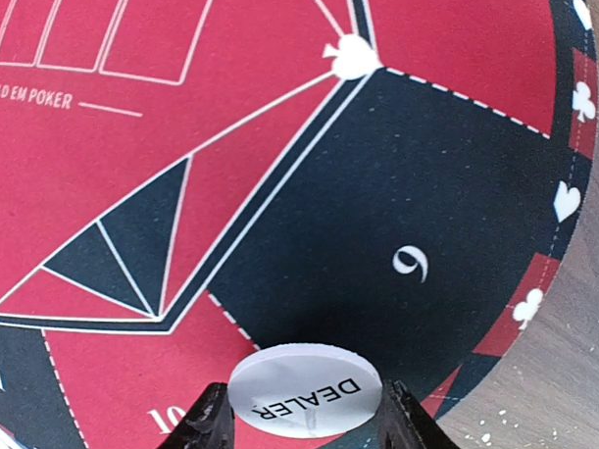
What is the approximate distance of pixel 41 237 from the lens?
4.18 inches

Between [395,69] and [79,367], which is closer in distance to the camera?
[395,69]

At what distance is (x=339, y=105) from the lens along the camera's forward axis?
96mm

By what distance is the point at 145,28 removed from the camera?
9.4 centimetres

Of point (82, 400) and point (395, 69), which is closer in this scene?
point (395, 69)

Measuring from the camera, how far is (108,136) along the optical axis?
0.327 feet

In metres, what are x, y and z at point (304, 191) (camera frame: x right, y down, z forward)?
(0.001, -0.010, 0.100)

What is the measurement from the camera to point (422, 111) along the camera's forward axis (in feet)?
0.310

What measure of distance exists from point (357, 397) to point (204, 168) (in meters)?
0.083

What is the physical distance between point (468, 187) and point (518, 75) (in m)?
0.046

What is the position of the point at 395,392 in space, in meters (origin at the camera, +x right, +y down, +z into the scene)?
(0.026, 0.045, 0.079)

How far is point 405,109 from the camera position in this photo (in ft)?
0.311

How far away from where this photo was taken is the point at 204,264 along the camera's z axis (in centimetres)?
10.4

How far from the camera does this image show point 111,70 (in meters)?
0.096

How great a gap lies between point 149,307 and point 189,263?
0.96 inches

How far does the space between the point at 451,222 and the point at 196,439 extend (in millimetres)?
95

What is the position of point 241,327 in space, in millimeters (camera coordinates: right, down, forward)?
(-19, 35, 107)

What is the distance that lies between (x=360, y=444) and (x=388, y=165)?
0.356ft

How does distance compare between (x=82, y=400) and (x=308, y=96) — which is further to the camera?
(x=82, y=400)

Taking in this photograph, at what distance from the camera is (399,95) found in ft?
0.309

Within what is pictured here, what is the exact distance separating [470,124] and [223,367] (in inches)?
4.64
